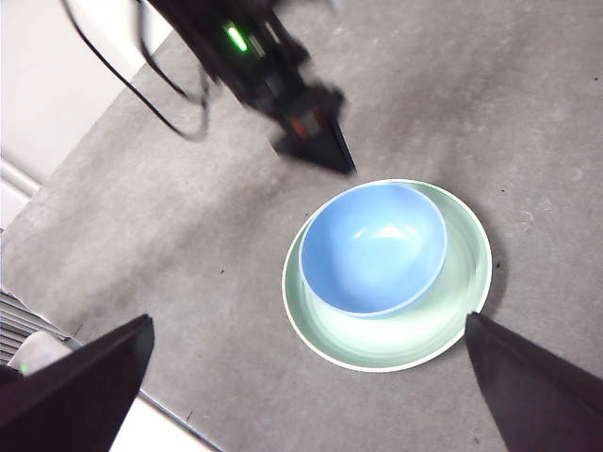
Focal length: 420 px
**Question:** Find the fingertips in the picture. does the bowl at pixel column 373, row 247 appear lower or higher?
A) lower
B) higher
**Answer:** B

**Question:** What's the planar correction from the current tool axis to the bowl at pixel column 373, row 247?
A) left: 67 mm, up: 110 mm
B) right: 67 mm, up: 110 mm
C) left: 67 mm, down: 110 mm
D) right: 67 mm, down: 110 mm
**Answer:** D

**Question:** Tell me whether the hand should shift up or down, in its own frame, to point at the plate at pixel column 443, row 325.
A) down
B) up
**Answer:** A

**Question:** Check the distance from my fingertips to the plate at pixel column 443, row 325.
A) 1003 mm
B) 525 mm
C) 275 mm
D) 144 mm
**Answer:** C

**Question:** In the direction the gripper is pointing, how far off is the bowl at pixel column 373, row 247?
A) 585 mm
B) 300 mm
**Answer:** B

